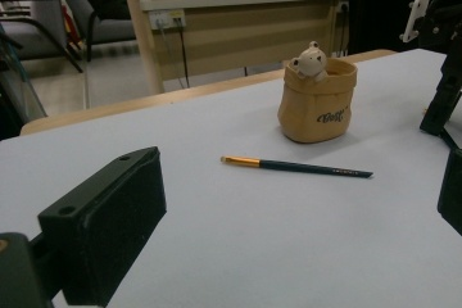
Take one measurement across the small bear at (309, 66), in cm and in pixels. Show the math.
Actual span ≈ 3.1 cm
Endpoints: (299, 76), (324, 54)
Span in the image = √((324 - 299)² + (76 - 54)²) = 33 px
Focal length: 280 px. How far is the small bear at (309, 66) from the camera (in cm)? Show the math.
Distance = focal length × actual span / span in the image = 280 × 3.1 / 33 = 26.3 cm
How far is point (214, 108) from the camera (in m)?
0.398
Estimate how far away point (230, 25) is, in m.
1.574
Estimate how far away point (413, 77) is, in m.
0.501
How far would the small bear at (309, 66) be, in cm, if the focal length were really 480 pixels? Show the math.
Distance = focal length × actual span / span in the image = 480 × 3.1 / 33 = 45.1 cm
